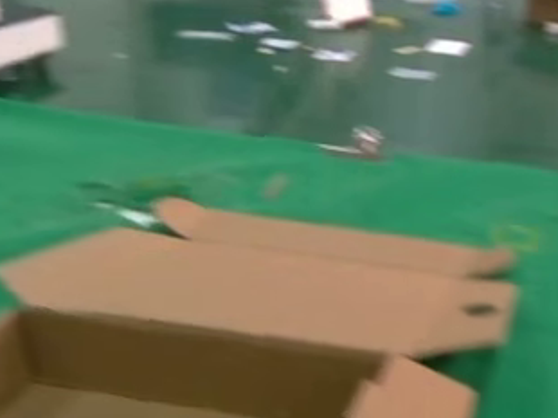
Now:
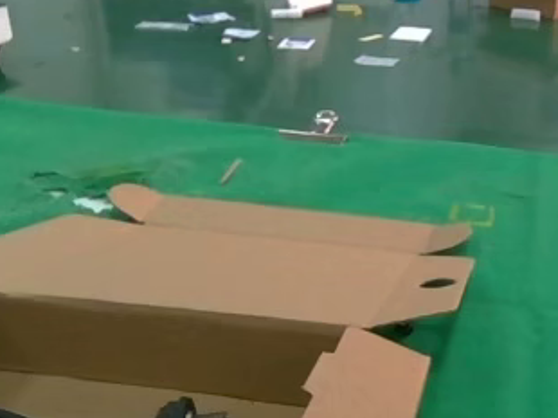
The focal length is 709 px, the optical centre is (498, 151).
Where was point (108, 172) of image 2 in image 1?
[154, 184]
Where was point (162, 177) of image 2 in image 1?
[206, 191]
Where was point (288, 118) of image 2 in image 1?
[325, 128]
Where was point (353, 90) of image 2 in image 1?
[389, 102]
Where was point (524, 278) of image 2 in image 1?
out of view
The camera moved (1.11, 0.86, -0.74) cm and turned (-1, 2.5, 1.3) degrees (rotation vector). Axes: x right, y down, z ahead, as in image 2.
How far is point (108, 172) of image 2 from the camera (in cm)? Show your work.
Match in image 1: (154, 184)
Lens distortion: small
With the camera's turn undone = (154, 184) rotated by (1, -2.5, -1.3) degrees = (116, 181)
Disparity in y = 181 − 172 = 9 px, too small to triangulate
Depth ≈ 66.8 cm
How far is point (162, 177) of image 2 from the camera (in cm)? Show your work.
Match in image 1: (206, 191)
Lens distortion: small
With the camera's turn undone = (206, 191) rotated by (1, -2.5, -1.3) degrees = (170, 186)
Disparity in y = 186 − 177 = 9 px, too small to triangulate
Depth ≈ 66.6 cm
